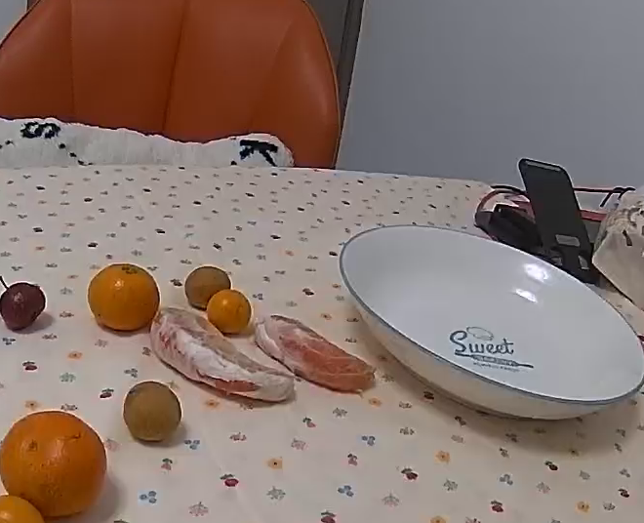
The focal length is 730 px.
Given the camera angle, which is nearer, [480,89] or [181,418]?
[181,418]

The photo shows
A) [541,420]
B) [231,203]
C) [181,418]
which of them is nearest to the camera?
[181,418]

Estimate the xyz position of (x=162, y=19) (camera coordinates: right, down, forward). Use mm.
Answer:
(-205, -345, 967)

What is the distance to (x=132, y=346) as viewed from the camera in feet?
1.261

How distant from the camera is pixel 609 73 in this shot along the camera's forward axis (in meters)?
1.237

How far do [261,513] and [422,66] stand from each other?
1.605 m

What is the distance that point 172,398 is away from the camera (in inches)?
12.59

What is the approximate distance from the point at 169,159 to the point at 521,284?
521 millimetres

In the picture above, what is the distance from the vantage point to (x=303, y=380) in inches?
15.41

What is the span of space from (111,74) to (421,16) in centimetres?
101.5

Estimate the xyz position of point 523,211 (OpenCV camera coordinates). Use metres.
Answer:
(0.202, -0.055, 0.708)

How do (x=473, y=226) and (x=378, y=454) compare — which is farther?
(x=473, y=226)

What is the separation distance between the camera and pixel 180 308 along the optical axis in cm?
42.7

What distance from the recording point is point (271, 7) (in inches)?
37.98

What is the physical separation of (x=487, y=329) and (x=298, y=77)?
546mm

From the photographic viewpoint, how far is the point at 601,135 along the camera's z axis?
49.86 inches

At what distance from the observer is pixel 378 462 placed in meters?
0.342

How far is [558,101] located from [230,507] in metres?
1.258

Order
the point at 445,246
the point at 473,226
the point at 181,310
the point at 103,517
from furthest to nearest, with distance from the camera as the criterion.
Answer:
the point at 473,226 > the point at 445,246 > the point at 181,310 > the point at 103,517

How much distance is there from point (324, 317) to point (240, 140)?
0.502 meters

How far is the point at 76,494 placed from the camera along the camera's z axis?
25.4cm

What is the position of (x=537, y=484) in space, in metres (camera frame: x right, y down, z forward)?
(0.115, 0.108, 0.354)

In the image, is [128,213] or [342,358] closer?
[342,358]
